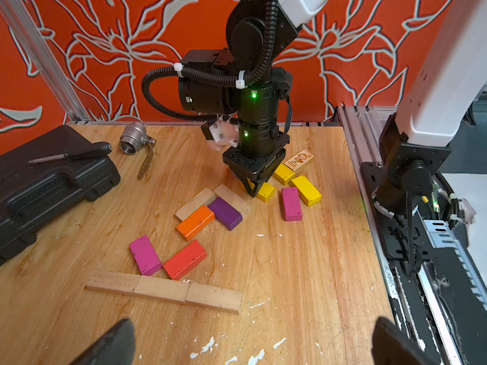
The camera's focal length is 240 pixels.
In standard pixel coordinates, does the magenta block near (292, 211) have a larger x-coordinate than the orange block near (202, 217)? Format: JSON
Answer: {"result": "yes"}
Placing a thin print of this photo face up on a lightbox and looking down, which side would the purple block near (143, 251) appear on: left or right? Format: JSON
Answer: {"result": "left"}
Using column numbers that increase to the right, is the column of the red block near (188, 258) the smaller number compared with the magenta block near (292, 211)? Format: JSON
Answer: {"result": "yes"}
